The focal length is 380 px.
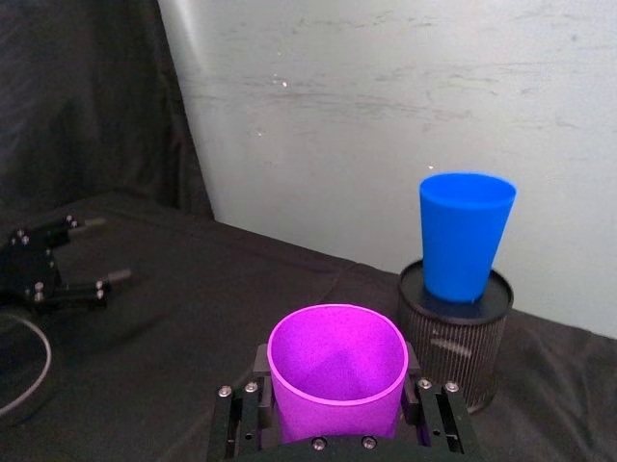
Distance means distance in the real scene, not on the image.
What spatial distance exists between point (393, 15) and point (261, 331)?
0.555 meters

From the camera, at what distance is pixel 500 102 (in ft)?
1.963

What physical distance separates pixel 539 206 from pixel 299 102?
0.501 metres

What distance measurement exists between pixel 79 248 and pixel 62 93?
32.6 centimetres

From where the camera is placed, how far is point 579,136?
0.560m

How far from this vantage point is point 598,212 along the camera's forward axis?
1.933 feet

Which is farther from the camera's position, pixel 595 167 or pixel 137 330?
pixel 595 167

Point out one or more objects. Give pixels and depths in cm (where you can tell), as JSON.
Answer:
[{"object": "purple cup", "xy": [335, 371], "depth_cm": 16.3}, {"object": "black mesh holder", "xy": [453, 332]}]

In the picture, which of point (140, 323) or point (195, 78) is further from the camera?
point (195, 78)

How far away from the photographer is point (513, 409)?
0.304 metres

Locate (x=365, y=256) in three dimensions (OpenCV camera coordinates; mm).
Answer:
(135, 59, 890)

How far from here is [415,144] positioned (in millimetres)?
706

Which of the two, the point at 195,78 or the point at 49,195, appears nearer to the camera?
the point at 49,195

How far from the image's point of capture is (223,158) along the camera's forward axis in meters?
1.018

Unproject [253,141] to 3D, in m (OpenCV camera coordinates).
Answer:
(-0.135, -0.219, 0.930)

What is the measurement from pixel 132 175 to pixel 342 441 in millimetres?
863

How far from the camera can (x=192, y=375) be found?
0.358 m

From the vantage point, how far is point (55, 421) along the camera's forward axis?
321mm
